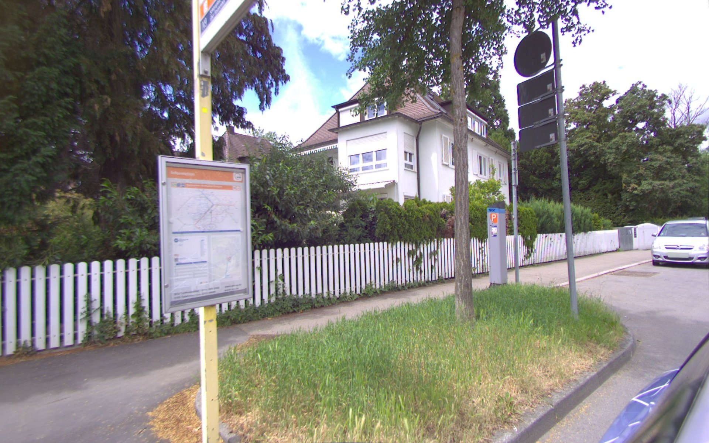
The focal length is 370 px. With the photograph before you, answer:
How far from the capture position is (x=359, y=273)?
7.62 m

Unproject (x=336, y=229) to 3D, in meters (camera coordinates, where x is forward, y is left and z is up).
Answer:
(8.96, 0.32, -0.29)

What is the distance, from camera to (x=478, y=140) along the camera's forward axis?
22.4 metres

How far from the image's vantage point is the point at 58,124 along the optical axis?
4937 mm

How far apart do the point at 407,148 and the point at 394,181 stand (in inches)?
78.8

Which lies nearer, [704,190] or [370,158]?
[370,158]

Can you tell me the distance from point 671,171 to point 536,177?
26.1ft

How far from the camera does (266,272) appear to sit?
6.28 meters

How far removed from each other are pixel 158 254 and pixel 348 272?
345 centimetres

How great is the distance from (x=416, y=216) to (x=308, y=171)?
277 cm

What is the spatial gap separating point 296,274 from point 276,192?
58.9 inches

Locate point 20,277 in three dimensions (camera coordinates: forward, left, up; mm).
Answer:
(4526, 4072, -718)

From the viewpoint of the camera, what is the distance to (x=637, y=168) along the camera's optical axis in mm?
23696

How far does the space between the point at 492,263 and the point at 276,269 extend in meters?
4.58

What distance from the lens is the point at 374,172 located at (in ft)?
58.3

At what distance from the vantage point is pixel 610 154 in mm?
24208

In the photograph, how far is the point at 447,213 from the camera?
33.6 feet

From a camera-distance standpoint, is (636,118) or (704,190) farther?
(704,190)

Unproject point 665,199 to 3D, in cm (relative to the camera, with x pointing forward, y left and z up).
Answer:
(2531, -2182, 118)

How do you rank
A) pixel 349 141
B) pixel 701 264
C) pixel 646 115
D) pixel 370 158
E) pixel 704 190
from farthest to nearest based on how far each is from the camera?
pixel 704 190 > pixel 646 115 > pixel 370 158 > pixel 349 141 > pixel 701 264

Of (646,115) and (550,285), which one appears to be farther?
(646,115)

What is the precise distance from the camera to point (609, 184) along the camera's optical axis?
25.2 meters

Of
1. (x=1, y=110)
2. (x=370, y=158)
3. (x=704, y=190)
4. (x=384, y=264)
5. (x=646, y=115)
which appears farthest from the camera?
(x=704, y=190)
